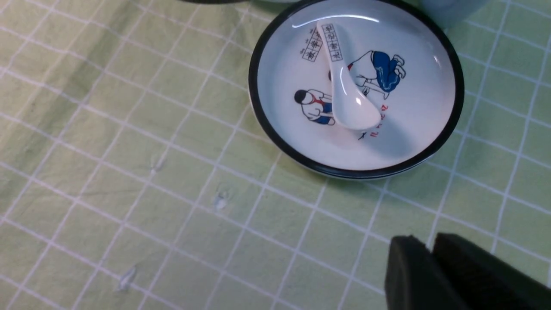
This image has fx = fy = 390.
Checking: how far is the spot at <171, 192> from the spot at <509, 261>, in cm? Straight line: 28.5 cm.
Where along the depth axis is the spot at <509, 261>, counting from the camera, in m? Looks like 0.314 m.
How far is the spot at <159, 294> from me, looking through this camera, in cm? About 31.3 cm.
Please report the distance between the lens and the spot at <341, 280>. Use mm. That's 313 mm.
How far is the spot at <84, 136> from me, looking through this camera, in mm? 359 mm, roughly.
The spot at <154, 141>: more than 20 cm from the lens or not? yes
